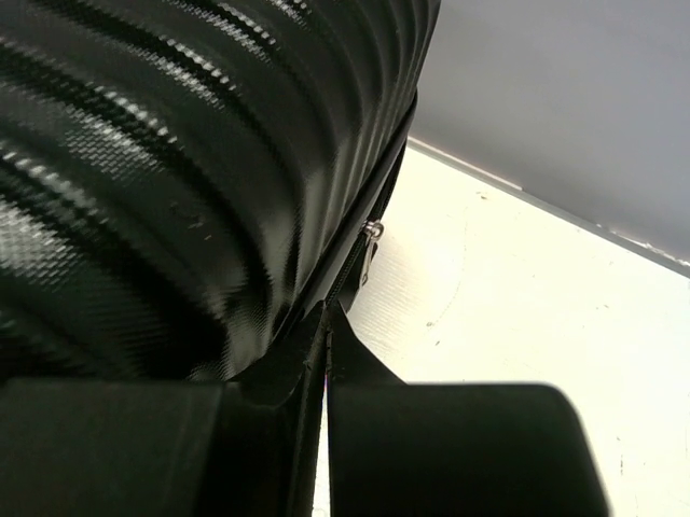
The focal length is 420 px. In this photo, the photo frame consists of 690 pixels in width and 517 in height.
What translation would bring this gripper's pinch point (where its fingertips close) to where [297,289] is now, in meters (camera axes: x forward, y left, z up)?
(-0.010, 0.010, 0.009)

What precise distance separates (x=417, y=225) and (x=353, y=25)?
0.246m

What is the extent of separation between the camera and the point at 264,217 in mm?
108

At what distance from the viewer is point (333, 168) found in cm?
13.7

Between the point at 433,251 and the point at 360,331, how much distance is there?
10.3cm

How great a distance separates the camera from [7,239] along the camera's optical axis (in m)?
0.068

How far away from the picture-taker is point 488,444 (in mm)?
31

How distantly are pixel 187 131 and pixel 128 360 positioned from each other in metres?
0.048

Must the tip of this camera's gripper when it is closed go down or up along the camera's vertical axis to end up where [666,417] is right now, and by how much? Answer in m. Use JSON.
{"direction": "down", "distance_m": 0.097}

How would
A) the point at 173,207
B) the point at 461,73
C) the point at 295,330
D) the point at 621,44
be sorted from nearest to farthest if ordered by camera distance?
the point at 173,207 → the point at 295,330 → the point at 621,44 → the point at 461,73

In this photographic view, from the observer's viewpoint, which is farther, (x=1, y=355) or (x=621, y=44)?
(x=621, y=44)

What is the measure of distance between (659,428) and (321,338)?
1.048 ft

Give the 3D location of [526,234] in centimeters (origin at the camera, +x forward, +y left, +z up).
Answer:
(39.0, -16.8, 2.9)

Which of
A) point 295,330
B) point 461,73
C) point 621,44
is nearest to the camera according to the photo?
point 295,330

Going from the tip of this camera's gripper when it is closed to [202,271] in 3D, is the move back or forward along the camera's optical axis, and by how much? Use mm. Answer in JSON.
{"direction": "back", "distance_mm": 57}

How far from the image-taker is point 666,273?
1.301 feet

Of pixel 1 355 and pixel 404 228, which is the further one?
pixel 404 228

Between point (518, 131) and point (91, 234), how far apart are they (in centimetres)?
42.0

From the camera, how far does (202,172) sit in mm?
92

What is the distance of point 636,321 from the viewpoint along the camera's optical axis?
14.02 inches

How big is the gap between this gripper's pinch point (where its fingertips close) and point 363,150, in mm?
63

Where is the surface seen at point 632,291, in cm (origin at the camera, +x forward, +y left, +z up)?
(37.4, -25.7, -2.4)

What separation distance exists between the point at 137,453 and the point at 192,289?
6.3 cm

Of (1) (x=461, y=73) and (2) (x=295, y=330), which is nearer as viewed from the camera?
(2) (x=295, y=330)

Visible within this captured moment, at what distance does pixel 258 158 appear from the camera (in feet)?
0.345

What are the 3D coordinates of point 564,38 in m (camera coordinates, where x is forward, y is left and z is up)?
(0.337, -0.177, 0.183)

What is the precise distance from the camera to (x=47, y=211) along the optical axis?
0.072 meters
